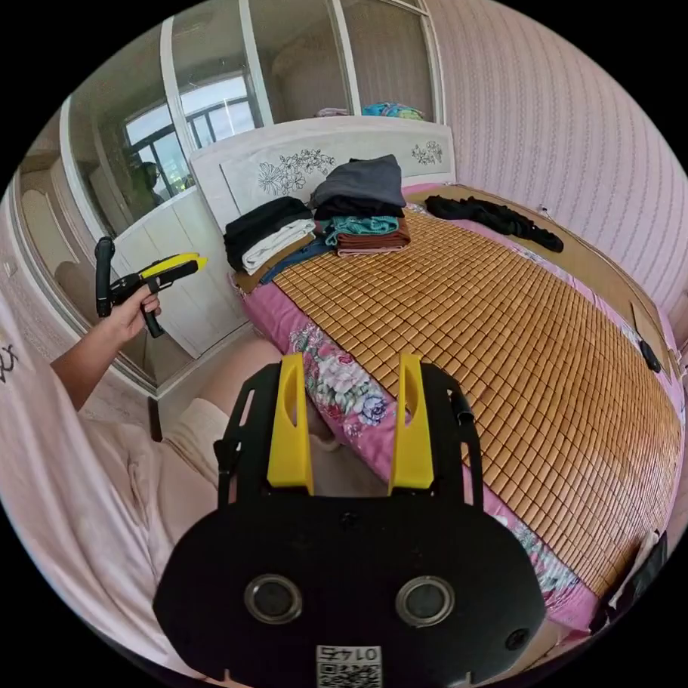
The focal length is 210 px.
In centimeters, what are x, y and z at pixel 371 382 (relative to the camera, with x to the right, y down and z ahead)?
(5.0, 7.1, 38.7)

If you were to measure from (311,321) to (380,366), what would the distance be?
209 mm

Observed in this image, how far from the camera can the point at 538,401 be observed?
298mm

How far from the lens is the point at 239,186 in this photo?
2.209ft

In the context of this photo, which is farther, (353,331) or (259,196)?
(259,196)

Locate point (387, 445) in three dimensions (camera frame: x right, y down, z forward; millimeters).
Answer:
(71, 169, 322)

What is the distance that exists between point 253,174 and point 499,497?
121.2 centimetres

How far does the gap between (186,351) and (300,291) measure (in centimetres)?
117.5

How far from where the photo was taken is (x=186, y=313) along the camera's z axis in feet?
3.275

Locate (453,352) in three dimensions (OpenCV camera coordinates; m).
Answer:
(0.222, 0.015, 0.395)

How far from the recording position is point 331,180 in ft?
1.890

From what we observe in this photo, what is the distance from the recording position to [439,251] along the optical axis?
63.0 centimetres

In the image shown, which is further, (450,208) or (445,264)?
(450,208)

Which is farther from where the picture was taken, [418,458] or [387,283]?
[387,283]

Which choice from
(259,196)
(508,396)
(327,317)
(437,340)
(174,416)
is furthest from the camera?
(174,416)

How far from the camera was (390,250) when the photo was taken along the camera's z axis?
0.651 m

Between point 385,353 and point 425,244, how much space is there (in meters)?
0.494

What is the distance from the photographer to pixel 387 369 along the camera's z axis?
0.394 meters

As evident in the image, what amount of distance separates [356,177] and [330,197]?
0.127 m

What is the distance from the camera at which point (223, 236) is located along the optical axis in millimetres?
643

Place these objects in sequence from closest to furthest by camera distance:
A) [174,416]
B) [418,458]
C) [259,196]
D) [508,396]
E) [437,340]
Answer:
[418,458], [508,396], [437,340], [259,196], [174,416]

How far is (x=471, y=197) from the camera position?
88.5 centimetres
